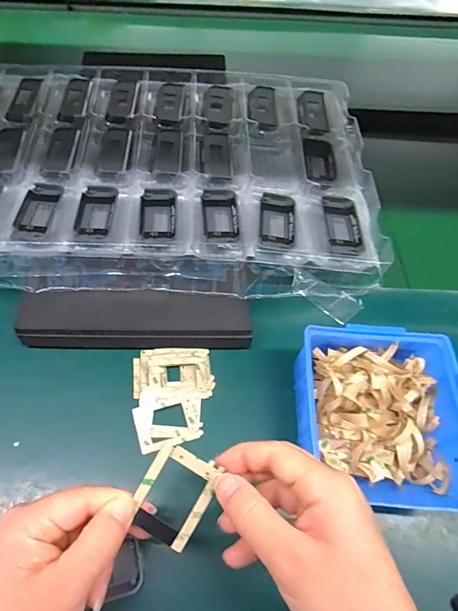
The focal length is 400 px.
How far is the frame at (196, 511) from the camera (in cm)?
23.5
